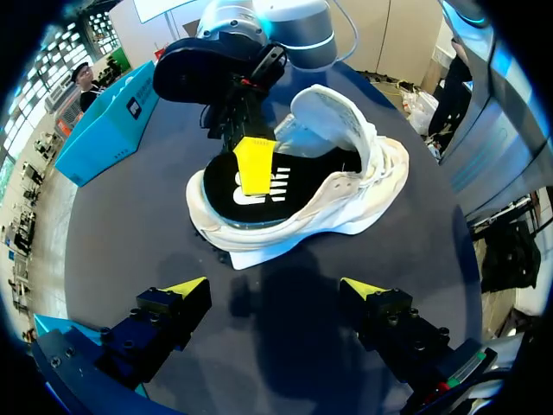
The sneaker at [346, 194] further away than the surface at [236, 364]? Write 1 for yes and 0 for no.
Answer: 0
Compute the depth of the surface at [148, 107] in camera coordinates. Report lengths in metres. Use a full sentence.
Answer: The range from the camera to the surface at [148, 107] is 0.371 metres.
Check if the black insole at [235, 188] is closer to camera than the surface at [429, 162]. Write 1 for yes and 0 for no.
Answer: 1
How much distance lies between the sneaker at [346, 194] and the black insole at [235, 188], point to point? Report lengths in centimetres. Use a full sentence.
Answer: As the crow flies, the sneaker at [346, 194] to the black insole at [235, 188] is 8.7 centimetres.
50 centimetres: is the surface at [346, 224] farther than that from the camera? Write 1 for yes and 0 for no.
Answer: 0
